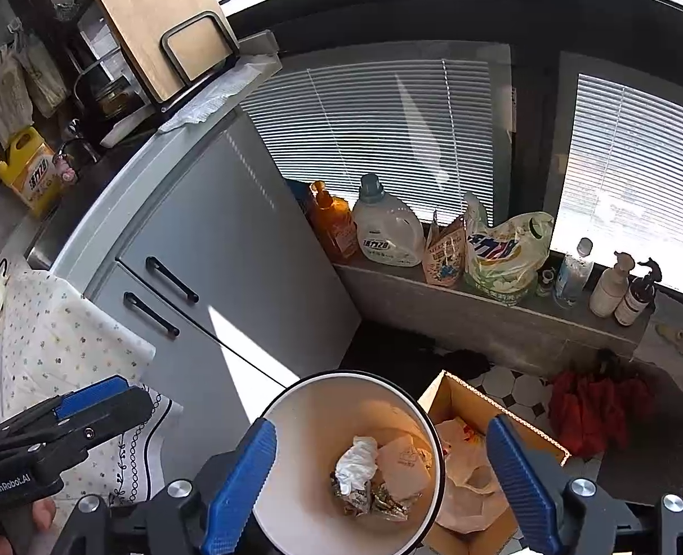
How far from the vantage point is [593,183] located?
0.48 meters

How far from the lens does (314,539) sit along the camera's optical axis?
0.34 metres

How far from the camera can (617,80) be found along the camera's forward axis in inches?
12.50

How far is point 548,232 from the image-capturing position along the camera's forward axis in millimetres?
541

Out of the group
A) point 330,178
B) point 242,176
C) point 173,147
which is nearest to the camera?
point 173,147

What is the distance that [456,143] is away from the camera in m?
0.60

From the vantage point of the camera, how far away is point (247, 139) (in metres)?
0.57

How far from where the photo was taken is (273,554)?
2.763 feet

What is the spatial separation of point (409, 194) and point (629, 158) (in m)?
0.48

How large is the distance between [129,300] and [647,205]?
863 millimetres

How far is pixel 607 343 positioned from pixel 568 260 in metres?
0.25

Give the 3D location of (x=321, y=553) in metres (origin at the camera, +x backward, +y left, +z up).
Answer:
(-0.308, 0.034, -0.316)

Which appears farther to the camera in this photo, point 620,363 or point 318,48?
point 620,363

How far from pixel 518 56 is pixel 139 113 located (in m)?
0.58

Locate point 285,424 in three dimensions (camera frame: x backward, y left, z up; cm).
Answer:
(-41.7, 7.6, -18.8)

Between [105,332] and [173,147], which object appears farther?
[173,147]

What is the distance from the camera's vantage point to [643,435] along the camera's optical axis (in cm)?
67.0
